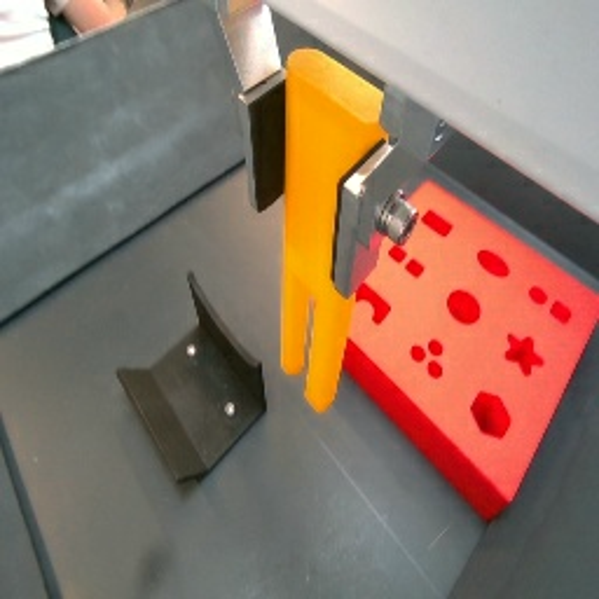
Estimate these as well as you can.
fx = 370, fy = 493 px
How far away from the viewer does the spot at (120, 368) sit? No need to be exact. 38 cm
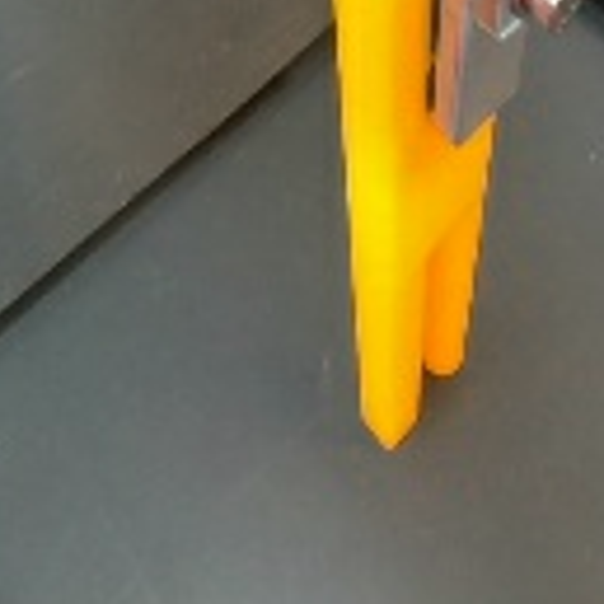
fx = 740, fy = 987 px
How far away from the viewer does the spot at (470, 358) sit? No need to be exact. 25 cm
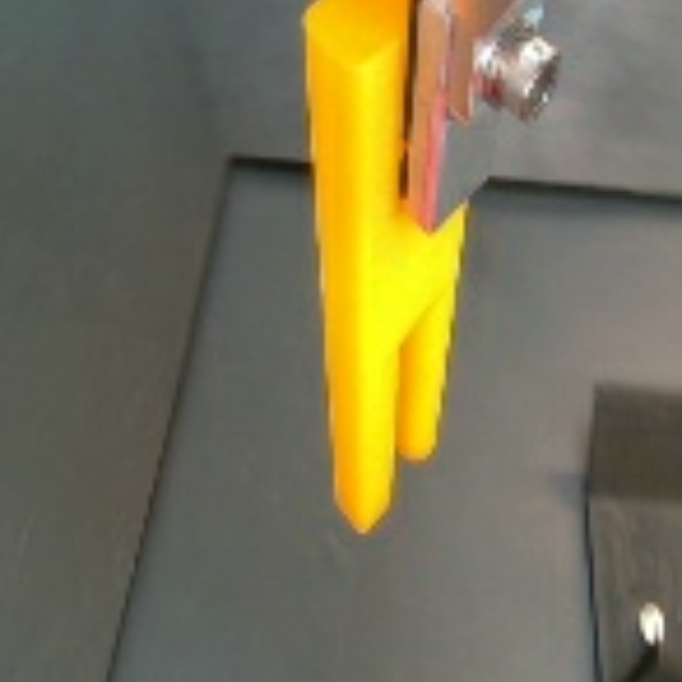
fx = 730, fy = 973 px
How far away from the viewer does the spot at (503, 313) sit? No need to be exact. 39 cm
